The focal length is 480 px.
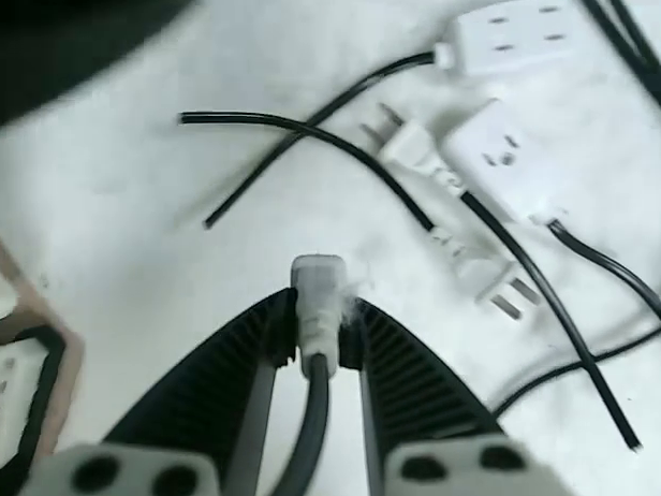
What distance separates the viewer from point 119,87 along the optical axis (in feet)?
0.730

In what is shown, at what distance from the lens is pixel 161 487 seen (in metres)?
0.070

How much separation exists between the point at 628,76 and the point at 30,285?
28.6cm

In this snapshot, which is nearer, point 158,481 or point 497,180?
point 158,481

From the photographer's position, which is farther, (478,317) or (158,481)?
(478,317)

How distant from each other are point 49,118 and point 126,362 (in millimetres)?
115

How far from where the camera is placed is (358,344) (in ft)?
0.395

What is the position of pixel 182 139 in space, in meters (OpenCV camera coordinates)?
(-0.067, -0.049, 0.221)

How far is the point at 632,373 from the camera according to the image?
21.5 centimetres

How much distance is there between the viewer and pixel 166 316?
21.8cm

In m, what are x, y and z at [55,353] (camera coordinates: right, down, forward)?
(-0.119, 0.046, 0.214)

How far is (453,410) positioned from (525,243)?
0.146 m

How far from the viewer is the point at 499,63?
7.86 inches

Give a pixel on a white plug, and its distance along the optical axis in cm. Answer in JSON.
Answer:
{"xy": [317, 281], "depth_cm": 13.2}

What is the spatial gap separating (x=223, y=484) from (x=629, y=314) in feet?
0.677

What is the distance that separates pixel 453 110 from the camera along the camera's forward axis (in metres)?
0.219

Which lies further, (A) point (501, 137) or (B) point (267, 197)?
(B) point (267, 197)

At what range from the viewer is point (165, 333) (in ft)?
0.715
